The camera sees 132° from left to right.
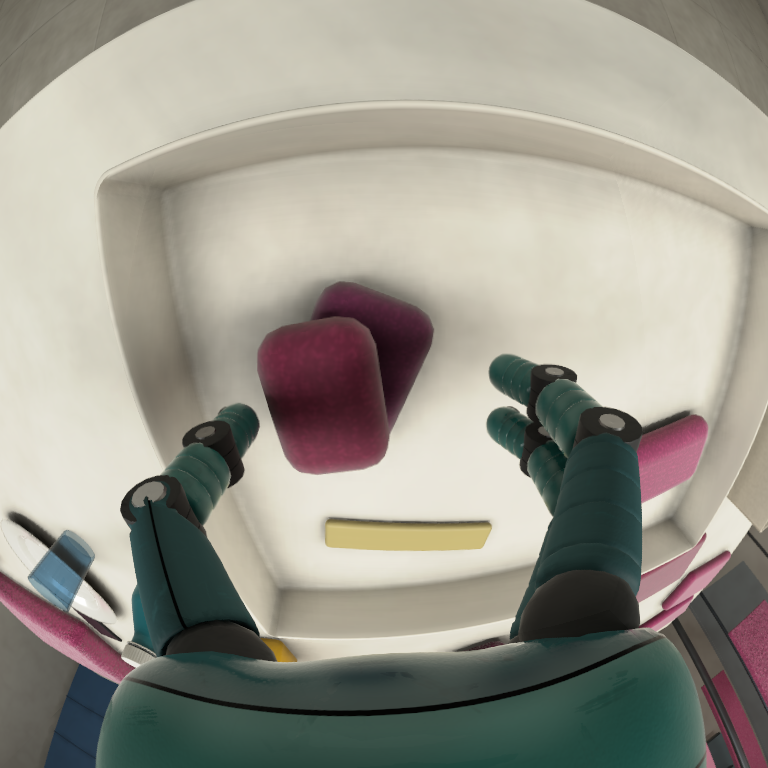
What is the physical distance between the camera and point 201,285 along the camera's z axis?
0.524 feet

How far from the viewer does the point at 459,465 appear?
21.6 cm

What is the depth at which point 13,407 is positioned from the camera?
0.185 m

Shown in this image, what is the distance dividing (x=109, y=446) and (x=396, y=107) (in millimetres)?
295

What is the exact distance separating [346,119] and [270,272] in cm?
8.9

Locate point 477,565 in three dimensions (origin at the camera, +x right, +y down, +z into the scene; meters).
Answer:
(0.086, 0.167, 0.268)

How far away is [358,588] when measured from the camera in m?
0.269

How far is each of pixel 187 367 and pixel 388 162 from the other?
0.158 meters

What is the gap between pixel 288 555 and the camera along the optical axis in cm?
25.0

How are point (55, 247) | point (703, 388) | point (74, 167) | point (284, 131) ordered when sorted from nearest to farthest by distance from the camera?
point (284, 131) → point (74, 167) → point (55, 247) → point (703, 388)

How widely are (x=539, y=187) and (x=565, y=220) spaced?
0.079 ft

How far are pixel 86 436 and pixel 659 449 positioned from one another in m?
0.465

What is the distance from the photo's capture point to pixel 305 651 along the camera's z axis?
0.356 metres

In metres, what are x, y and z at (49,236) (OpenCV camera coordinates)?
(-0.239, -0.105, 0.134)

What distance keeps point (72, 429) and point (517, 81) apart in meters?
0.409

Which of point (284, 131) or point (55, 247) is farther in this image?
point (55, 247)

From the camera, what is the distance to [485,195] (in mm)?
148

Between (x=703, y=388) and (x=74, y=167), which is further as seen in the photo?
(x=703, y=388)

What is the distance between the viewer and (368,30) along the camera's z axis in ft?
0.353

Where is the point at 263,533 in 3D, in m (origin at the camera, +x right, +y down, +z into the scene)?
(-0.097, 0.120, 0.237)

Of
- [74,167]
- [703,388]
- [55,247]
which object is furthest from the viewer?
[703,388]

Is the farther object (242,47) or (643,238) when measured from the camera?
(643,238)

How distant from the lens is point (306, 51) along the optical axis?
0.112 metres
